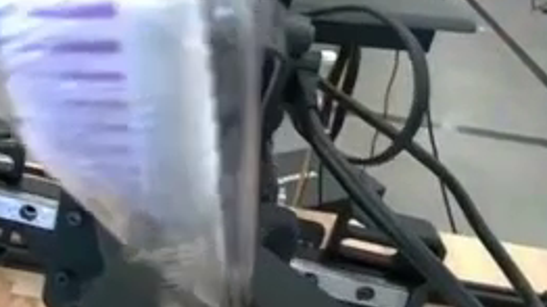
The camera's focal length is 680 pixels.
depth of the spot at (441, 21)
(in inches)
Approximately 41.0 inches
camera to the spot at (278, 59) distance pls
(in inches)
Approximately 9.5 inches
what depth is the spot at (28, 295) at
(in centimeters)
Approximately 57.3 centimeters
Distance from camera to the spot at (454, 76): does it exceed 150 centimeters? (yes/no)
Yes
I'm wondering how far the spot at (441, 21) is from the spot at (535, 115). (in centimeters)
Approximately 256.4 centimeters
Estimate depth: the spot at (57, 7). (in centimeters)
Approximately 6.4 centimeters
